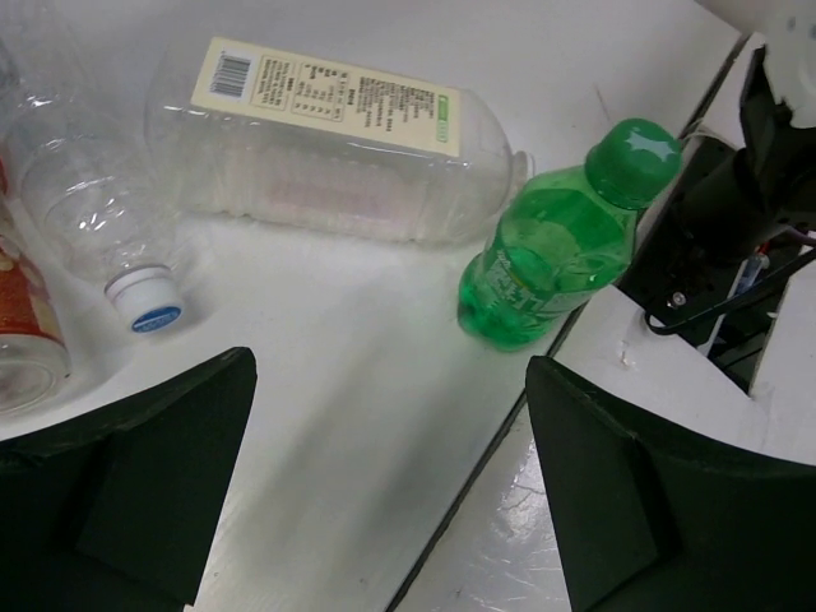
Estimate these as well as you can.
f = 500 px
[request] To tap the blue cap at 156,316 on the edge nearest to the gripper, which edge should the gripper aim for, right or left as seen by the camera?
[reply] Right.
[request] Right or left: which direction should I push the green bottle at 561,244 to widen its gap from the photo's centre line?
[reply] Right.
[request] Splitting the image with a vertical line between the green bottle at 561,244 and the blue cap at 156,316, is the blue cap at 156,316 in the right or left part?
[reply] Left.
